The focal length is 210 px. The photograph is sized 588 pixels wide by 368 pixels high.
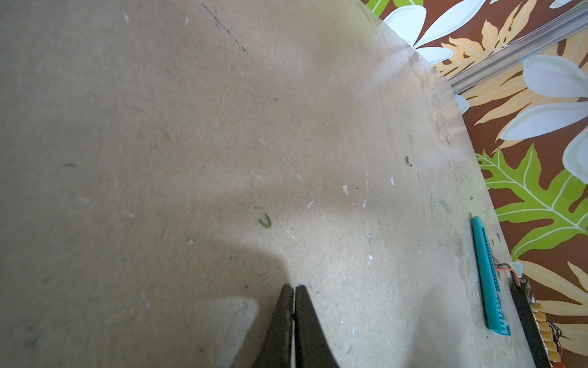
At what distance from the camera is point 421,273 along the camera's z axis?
0.184 meters

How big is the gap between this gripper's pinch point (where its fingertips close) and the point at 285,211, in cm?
4.0

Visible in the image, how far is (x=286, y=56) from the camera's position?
0.148 metres

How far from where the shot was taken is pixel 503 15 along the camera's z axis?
36.4 centimetres

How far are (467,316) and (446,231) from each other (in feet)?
0.278

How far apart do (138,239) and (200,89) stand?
69 mm

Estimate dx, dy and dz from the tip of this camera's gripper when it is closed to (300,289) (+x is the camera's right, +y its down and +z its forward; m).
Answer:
(0.003, -0.007, -0.005)

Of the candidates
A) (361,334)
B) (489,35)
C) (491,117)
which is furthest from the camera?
(491,117)

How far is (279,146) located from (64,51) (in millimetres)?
93

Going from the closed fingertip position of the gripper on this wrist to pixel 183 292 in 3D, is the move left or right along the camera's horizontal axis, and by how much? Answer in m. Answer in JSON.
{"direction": "left", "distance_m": 0.041}

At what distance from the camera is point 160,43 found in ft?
0.315

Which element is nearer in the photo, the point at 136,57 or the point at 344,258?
the point at 136,57

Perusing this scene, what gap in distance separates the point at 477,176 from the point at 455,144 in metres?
0.109

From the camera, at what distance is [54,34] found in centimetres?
7.4

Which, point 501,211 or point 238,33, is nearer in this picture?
point 238,33

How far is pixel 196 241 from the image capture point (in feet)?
0.275

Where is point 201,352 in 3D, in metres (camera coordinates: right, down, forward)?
(-0.033, 0.059, 0.076)

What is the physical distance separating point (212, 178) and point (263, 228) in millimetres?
34

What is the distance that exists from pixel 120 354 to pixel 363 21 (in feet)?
1.112

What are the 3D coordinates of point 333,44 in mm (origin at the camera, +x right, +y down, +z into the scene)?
(39, -123, 196)

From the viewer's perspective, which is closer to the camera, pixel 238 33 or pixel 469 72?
pixel 238 33

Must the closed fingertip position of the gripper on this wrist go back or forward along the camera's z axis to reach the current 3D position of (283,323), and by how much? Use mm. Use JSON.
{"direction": "back", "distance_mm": 24}

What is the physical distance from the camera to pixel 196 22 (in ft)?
0.364

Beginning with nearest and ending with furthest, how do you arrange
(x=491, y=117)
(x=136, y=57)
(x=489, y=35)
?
(x=136, y=57) → (x=489, y=35) → (x=491, y=117)

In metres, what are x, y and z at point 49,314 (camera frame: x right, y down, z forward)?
(-0.068, 0.035, 0.057)

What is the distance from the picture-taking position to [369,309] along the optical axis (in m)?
0.134

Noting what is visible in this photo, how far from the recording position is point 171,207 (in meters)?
0.082
